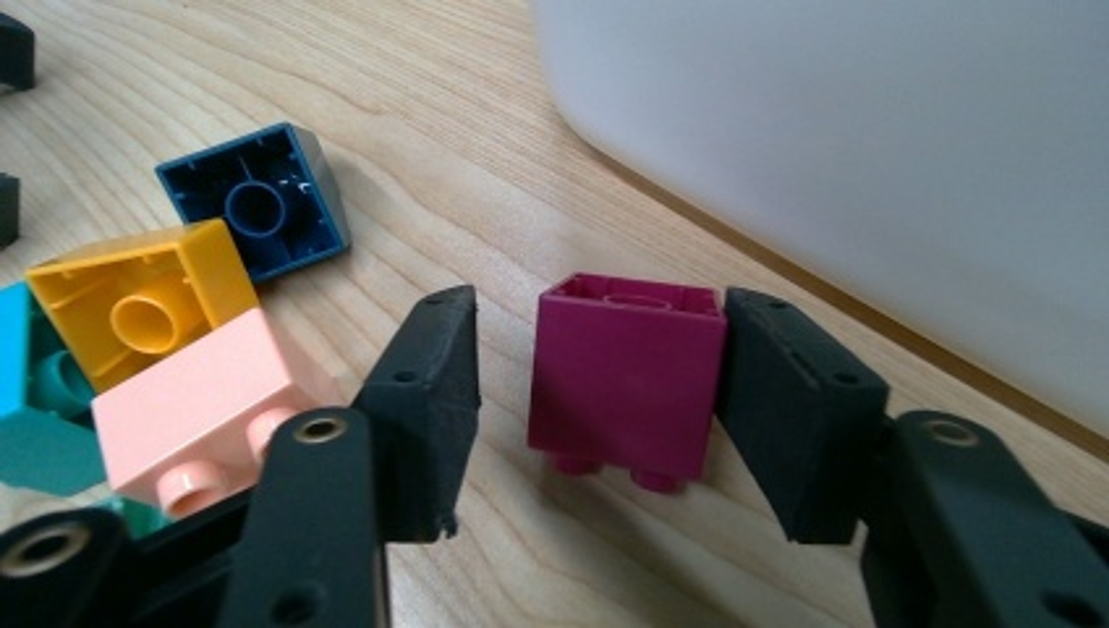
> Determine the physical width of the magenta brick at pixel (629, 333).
2.7 centimetres.
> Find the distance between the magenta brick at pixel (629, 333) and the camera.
8.4 centimetres.
